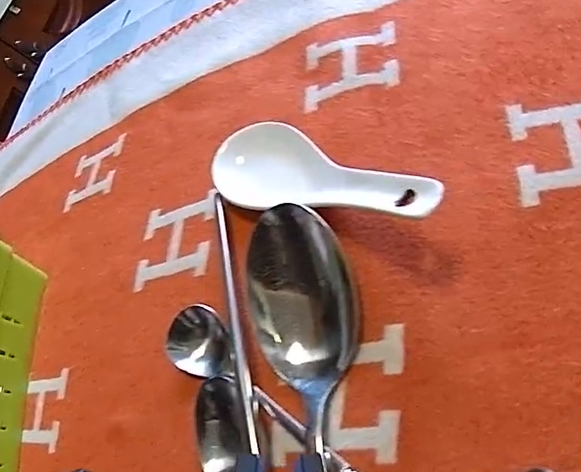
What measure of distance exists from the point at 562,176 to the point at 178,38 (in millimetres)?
270

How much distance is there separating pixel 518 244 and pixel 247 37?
20.3 cm

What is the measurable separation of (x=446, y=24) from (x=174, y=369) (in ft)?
0.631

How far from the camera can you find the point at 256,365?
18.1 cm

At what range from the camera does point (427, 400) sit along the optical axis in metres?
0.145

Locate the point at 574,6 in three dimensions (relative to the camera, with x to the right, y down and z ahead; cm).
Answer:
(12.0, -10.5, 18.2)

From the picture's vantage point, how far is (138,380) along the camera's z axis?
0.211m

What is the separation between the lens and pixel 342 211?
0.631ft

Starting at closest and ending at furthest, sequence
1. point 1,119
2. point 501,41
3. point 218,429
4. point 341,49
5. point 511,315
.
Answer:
point 511,315 < point 218,429 < point 501,41 < point 341,49 < point 1,119

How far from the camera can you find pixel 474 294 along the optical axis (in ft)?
0.502

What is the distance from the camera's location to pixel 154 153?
28.1 cm

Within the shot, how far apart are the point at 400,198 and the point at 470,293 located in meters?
0.037

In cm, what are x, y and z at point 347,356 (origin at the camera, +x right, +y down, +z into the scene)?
(1.9, 3.9, 16.1)

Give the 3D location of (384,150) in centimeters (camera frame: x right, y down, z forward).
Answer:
(3.6, -3.4, 19.7)

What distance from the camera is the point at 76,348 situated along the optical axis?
0.802 feet

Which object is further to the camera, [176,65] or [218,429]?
[176,65]

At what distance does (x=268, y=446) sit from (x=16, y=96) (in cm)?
57.5

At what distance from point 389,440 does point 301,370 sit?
3.7cm

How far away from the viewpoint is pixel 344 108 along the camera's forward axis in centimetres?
21.8

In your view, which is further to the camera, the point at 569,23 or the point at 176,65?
the point at 176,65

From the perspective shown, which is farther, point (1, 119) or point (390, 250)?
point (1, 119)

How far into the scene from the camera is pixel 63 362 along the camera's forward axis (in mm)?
247

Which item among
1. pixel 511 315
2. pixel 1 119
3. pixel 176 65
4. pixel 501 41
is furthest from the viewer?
pixel 1 119
